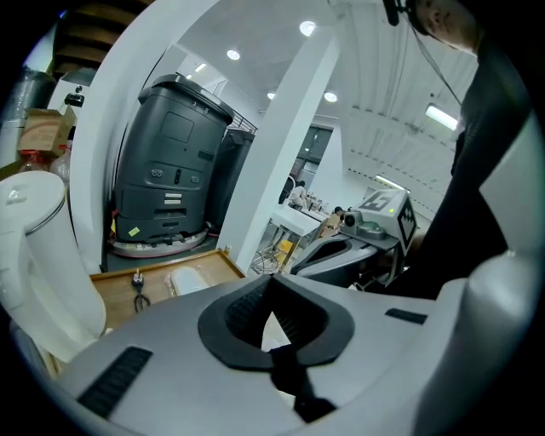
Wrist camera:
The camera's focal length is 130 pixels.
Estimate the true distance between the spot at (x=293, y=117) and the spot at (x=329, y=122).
635.7 cm.

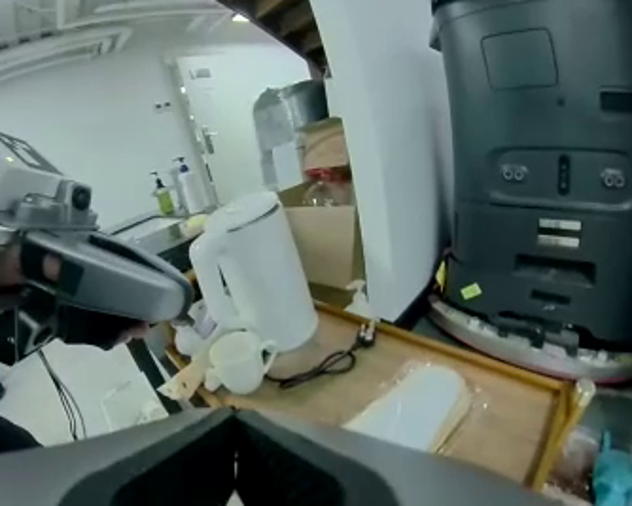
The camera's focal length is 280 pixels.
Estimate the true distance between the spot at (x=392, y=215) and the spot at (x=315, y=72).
269.8 cm.

